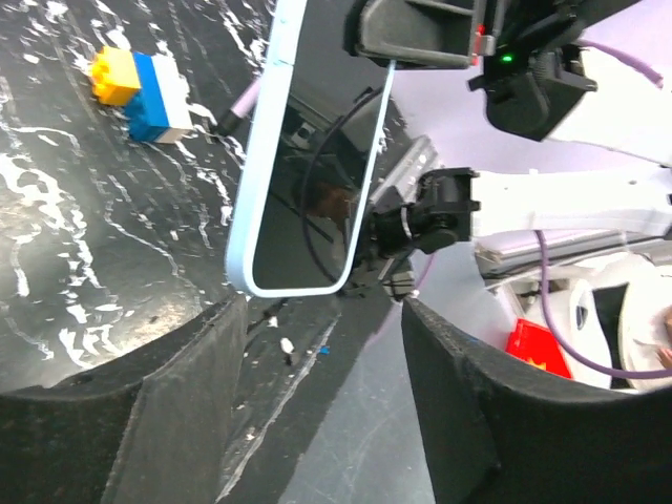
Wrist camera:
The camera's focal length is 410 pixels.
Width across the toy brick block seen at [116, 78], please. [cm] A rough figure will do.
4 cm

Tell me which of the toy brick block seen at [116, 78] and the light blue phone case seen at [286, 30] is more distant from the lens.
the toy brick block

